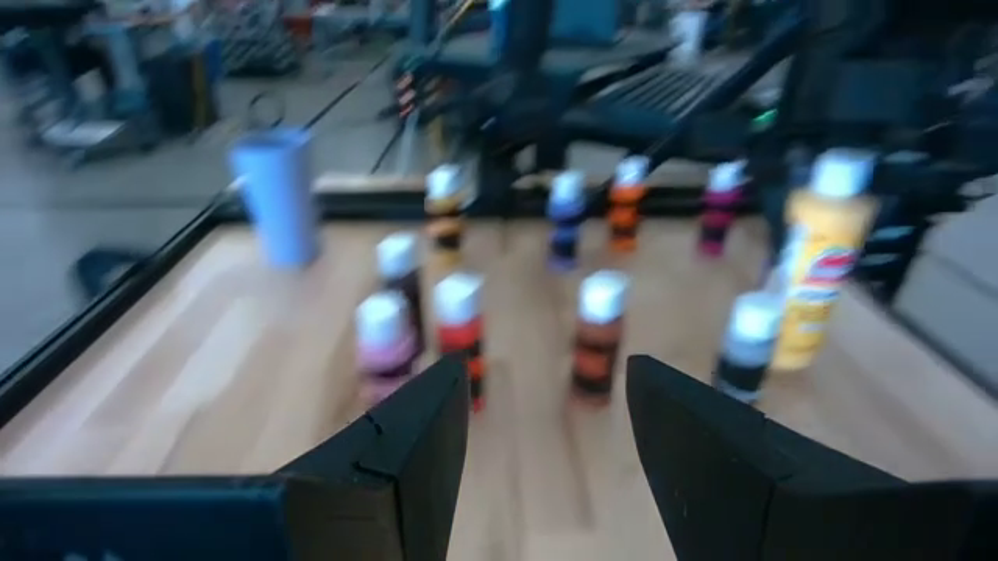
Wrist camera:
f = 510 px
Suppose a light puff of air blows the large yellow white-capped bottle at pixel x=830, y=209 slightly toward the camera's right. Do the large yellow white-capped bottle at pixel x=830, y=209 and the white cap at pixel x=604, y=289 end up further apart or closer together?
further apart
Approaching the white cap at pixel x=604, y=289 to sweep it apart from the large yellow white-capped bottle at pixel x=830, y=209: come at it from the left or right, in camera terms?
right
